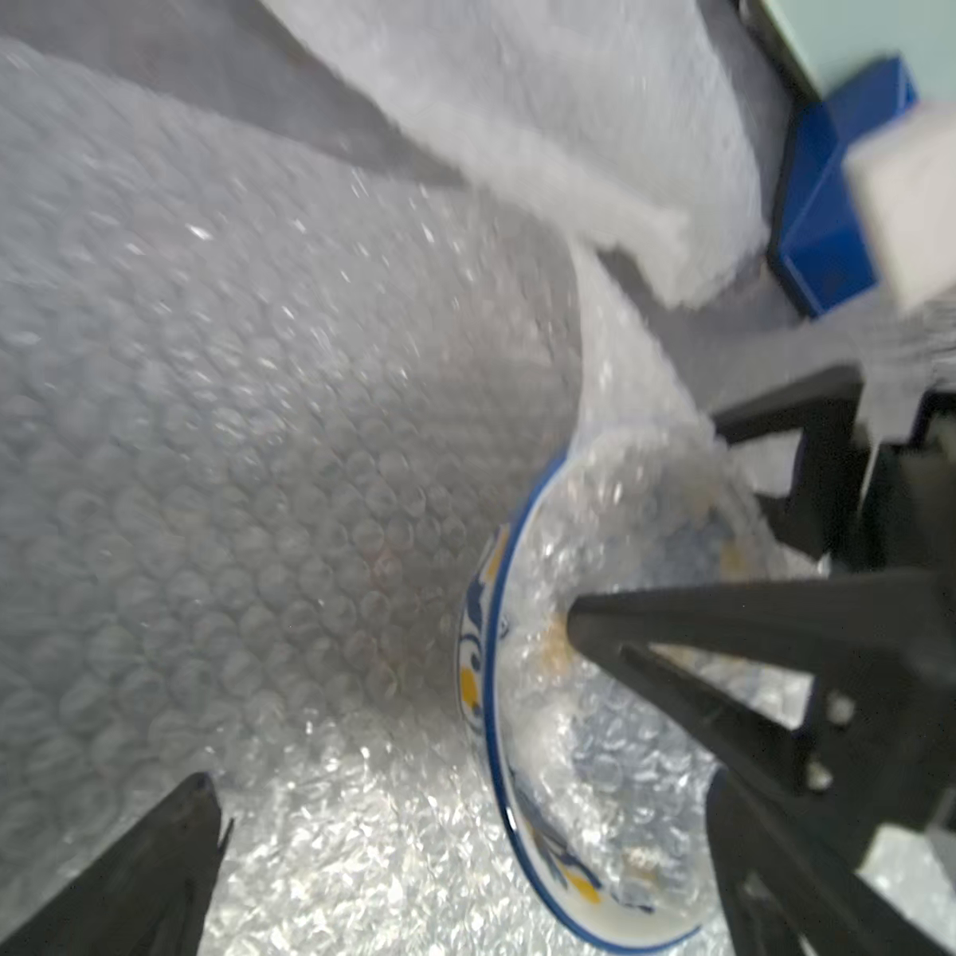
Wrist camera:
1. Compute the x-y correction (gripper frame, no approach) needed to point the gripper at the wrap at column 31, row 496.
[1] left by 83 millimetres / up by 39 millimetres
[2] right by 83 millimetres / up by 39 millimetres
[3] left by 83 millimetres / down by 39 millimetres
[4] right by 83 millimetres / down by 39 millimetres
1
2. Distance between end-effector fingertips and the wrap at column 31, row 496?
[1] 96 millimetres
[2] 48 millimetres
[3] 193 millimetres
1
